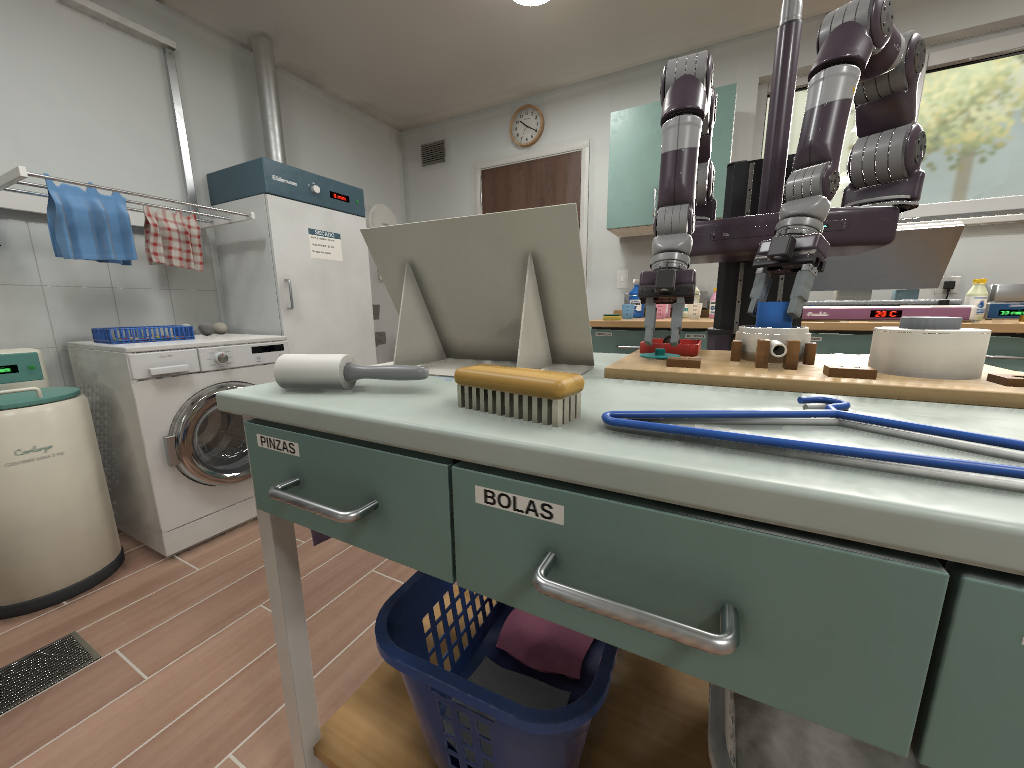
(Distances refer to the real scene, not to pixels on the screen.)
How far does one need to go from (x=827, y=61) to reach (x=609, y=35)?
197.3cm

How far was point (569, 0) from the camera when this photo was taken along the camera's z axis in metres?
1.856

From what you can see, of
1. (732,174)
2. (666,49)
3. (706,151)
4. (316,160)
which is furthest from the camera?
(316,160)

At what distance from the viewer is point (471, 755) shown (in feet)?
2.211

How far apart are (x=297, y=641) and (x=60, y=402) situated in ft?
4.531

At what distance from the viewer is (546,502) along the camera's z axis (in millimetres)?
341

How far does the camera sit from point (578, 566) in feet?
1.108

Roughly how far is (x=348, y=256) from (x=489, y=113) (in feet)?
5.115

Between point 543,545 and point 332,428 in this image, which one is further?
point 332,428

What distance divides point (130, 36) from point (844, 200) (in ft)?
9.403

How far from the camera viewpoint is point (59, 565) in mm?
1325

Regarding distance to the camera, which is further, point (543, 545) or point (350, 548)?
point (350, 548)

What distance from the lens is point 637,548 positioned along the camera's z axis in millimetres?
310

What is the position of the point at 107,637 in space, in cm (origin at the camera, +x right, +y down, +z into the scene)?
(-123.4, 77.3, 119.4)

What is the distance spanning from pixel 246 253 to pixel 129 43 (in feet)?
3.174

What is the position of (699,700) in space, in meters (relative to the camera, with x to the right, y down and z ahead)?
(0.375, 0.634, 0.784)

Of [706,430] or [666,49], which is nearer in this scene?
[706,430]

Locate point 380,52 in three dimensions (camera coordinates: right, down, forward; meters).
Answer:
(-0.745, -1.879, 2.219)

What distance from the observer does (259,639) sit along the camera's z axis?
1182mm

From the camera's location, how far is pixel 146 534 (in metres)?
1.610

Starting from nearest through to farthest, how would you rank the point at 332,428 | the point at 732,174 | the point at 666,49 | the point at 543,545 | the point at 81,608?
the point at 543,545 < the point at 332,428 < the point at 732,174 < the point at 81,608 < the point at 666,49

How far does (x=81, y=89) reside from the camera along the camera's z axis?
164.7 centimetres

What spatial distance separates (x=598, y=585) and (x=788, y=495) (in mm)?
164
